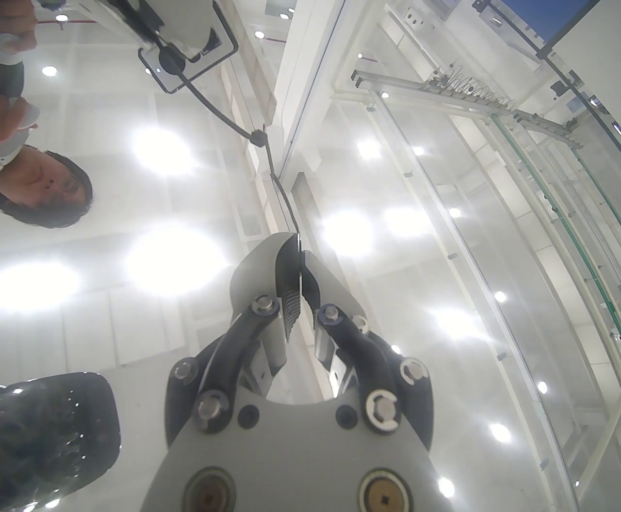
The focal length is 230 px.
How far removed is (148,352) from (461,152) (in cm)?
709.9

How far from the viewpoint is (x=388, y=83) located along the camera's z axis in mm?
4198

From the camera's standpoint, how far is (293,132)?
5.018 m

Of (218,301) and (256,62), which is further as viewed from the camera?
(256,62)

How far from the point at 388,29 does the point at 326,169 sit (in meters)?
3.312

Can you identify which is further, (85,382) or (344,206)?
(344,206)

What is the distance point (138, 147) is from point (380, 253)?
18.068 ft

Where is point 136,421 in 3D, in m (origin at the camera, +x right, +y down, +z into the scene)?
(-2.318, 2.314, 3.060)

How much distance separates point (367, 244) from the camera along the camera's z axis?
14.840 ft

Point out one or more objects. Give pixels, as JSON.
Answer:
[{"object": "small knob", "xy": [259, 138]}]

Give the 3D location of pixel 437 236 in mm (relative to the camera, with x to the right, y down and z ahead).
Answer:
(2327, -331, 3942)

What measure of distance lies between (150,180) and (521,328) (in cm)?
733.1

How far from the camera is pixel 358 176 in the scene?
4749mm

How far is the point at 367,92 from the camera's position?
14.561 feet

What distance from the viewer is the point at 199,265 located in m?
4.541

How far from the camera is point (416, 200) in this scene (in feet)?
13.454

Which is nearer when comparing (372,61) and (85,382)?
(85,382)

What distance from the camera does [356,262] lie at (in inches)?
180.95
